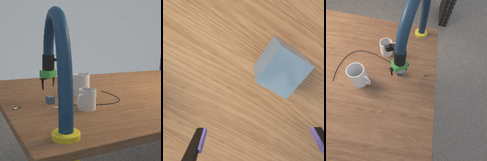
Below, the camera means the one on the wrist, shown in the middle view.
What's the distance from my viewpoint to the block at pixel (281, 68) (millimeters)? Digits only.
131
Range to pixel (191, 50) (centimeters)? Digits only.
16.1
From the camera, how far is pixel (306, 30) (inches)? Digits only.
5.9
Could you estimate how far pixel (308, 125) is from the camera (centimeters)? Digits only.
20.4
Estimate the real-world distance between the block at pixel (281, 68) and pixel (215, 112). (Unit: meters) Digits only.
0.103
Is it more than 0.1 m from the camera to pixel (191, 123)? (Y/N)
Y
